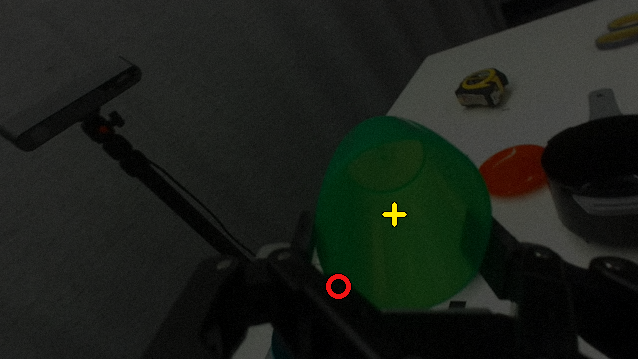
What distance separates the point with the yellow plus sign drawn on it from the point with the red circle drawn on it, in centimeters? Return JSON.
{"result_cm": 10.0}
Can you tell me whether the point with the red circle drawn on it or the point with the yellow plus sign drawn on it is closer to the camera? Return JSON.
{"result": "point with the red circle drawn on it"}
